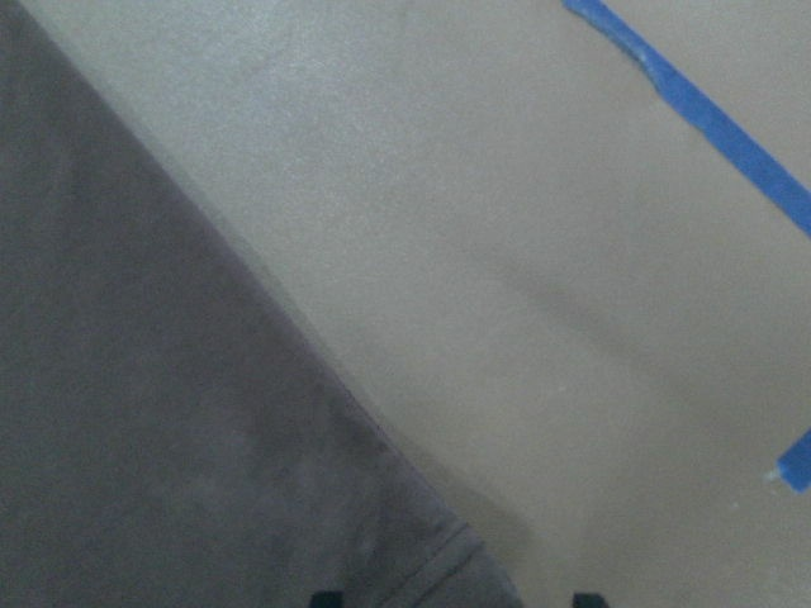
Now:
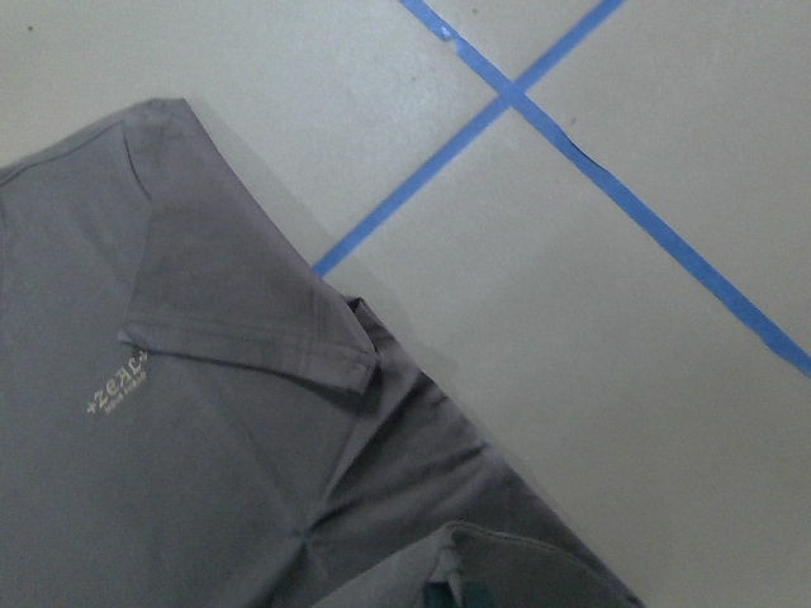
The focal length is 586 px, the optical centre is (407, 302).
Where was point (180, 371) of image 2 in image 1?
out of view
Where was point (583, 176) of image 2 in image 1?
out of view
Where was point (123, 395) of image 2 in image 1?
out of view
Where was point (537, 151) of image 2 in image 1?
out of view
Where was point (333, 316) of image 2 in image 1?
out of view
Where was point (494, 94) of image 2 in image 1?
out of view
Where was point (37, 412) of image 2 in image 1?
out of view
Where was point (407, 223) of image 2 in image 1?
out of view
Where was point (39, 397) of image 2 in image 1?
out of view
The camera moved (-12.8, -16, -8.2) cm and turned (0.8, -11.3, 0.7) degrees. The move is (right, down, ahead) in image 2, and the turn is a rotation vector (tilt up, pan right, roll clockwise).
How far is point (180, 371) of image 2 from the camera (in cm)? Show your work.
Match in image 1: out of view, so can't triangulate
Estimated depth ~ 35.6 cm
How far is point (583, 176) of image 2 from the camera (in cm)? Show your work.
Match in image 1: out of view, so can't triangulate
Estimated depth ~ 32.0 cm
